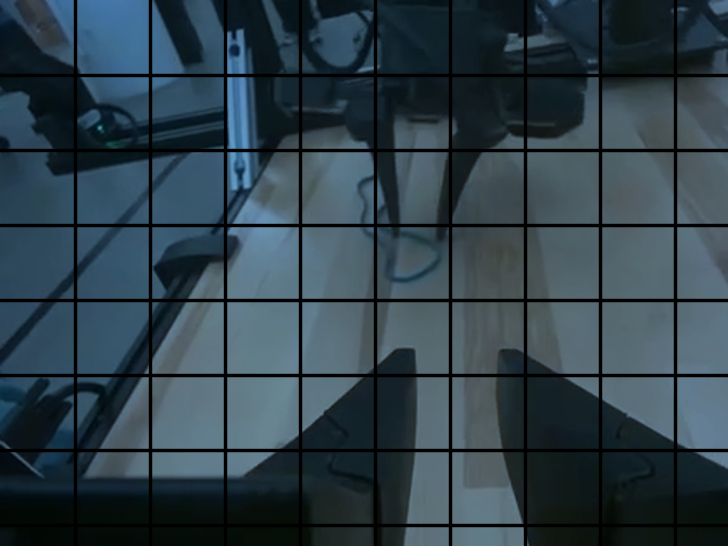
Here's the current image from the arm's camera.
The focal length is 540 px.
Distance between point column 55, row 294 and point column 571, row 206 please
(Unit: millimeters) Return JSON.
{"value_mm": 2180}
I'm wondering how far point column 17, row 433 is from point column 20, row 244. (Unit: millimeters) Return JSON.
{"value_mm": 2684}
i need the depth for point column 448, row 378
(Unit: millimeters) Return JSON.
{"value_mm": 260}
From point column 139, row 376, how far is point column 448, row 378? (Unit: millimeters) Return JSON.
{"value_mm": 179}
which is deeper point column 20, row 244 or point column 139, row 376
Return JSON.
{"value": "point column 20, row 244"}
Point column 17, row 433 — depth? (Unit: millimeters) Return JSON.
{"value_mm": 251}
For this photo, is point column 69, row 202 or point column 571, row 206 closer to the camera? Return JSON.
{"value": "point column 571, row 206"}
